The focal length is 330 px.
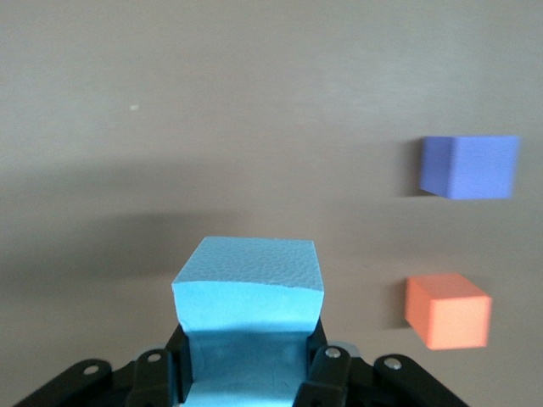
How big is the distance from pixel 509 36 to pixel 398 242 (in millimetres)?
246

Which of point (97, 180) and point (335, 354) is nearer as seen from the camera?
point (335, 354)

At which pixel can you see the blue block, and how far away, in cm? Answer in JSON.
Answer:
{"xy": [250, 284], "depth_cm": 12.1}

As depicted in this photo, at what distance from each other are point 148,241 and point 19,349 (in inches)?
8.60

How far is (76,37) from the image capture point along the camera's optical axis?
32.0cm

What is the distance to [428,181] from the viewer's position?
35.3 cm

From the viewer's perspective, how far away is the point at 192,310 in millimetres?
123

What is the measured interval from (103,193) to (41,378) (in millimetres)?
259

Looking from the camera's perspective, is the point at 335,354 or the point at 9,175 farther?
the point at 9,175

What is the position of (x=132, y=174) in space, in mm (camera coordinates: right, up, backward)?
(-153, 33, -355)

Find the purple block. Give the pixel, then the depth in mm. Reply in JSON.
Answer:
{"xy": [468, 166], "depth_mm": 304}

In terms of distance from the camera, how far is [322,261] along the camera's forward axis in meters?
0.39

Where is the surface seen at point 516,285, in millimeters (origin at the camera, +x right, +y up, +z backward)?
(306, -102, -410)

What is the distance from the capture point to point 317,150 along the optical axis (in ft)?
1.17

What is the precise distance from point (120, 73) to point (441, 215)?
38.5 centimetres

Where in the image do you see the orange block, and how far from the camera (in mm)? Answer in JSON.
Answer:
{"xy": [446, 311], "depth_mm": 346}

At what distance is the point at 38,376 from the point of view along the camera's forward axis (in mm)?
409

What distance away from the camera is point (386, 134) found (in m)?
0.36

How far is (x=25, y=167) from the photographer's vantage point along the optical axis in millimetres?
347

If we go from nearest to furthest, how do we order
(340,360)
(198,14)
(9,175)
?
(340,360)
(198,14)
(9,175)
